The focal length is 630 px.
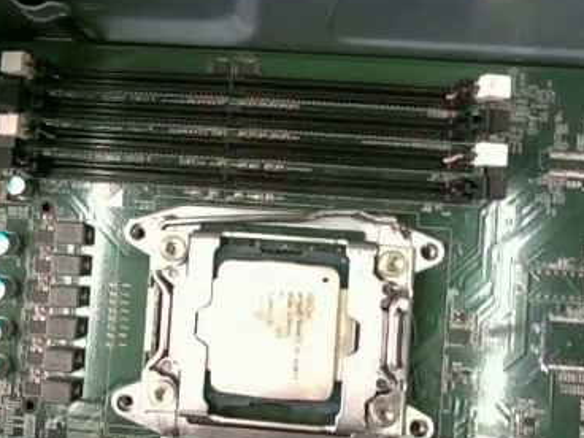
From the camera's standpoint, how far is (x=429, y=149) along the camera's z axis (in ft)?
0.68

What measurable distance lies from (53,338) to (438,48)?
0.15 m

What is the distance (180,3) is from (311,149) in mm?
61

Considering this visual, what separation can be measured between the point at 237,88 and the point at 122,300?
79 millimetres

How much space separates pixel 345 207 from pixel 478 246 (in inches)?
1.74

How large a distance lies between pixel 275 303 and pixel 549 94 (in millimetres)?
112

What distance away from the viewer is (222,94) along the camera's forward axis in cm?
20.6

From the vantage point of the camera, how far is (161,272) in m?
0.20

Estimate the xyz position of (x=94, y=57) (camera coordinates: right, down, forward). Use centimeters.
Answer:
(-6.7, -5.4, 20.7)

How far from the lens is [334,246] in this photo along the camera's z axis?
20.2 cm

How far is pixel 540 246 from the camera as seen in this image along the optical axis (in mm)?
211

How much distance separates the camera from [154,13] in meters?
0.20

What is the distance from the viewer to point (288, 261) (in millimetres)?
199

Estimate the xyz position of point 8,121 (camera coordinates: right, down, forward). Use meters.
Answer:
(-0.087, -0.030, 0.185)

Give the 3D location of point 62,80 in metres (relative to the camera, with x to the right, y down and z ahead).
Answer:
(-0.076, -0.046, 0.203)

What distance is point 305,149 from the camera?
0.674 feet

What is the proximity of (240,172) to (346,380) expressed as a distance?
2.89 inches

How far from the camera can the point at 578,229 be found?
0.21 metres
